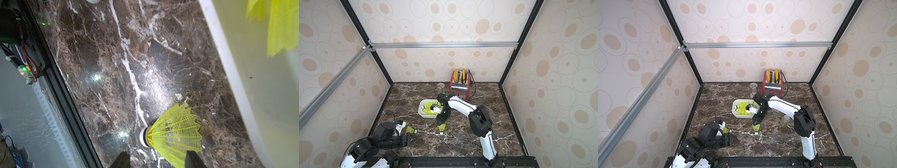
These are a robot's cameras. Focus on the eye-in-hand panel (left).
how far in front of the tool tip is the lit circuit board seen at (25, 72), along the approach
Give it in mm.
189
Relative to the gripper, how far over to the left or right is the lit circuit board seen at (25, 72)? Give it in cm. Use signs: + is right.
-29.5
